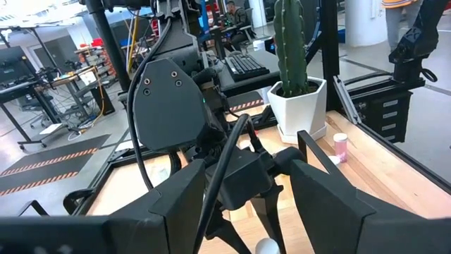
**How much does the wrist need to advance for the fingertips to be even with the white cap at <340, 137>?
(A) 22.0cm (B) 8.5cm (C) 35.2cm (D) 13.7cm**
C

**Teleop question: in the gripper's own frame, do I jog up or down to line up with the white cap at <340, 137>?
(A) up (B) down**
B

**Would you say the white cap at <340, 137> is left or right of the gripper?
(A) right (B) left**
A

